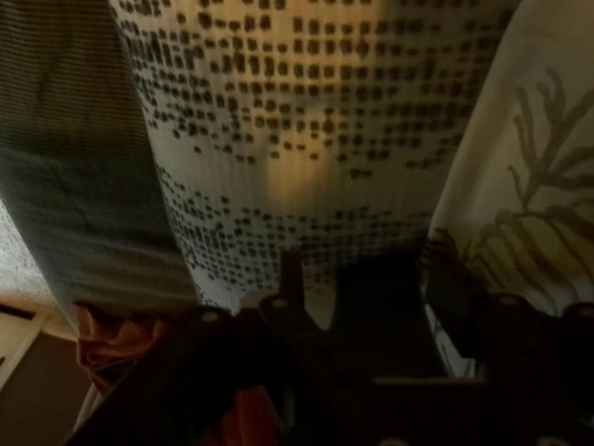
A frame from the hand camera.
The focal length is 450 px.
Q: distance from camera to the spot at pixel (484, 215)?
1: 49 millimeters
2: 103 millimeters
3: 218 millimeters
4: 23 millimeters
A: 3: 218 millimeters
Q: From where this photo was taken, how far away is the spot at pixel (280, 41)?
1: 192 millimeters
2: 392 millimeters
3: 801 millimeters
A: 1: 192 millimeters
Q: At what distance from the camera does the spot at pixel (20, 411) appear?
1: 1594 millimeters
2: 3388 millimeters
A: 1: 1594 millimeters
